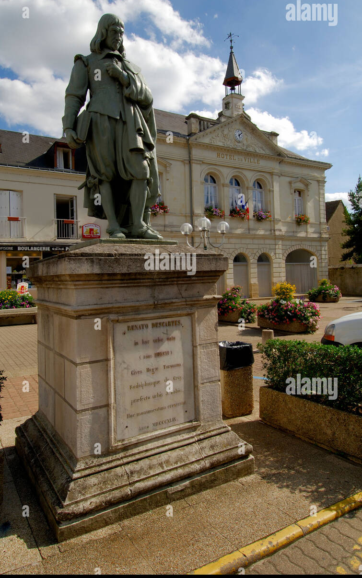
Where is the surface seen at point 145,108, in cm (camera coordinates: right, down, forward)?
(-39, -197, 388)

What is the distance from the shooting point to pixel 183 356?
3.45 m

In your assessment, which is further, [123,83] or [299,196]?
[299,196]

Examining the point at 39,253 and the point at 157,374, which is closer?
the point at 157,374

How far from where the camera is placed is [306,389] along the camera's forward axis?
4288mm

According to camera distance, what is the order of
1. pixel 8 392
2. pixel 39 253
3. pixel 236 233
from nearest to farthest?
pixel 8 392
pixel 39 253
pixel 236 233

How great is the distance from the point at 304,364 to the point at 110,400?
8.37 ft

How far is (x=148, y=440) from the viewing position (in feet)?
10.4

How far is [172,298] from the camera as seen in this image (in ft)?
10.9

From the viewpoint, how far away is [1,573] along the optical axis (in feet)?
7.65

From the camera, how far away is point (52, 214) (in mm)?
20992

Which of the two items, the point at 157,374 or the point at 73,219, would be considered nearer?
the point at 157,374

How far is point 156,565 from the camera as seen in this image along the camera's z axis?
2.36m

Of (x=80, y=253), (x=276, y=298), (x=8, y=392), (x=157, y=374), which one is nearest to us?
(x=80, y=253)

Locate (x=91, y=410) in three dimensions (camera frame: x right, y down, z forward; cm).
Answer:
(-73, 99, 291)

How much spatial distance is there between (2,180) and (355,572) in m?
22.0

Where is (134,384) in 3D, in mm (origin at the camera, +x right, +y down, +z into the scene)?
(-408, 831, 3140)

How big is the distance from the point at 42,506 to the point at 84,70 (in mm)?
4127

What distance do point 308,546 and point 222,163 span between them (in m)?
24.7

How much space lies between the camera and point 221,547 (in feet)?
8.31

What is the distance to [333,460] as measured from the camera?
3.71 m

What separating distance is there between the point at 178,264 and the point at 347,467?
2.57 metres
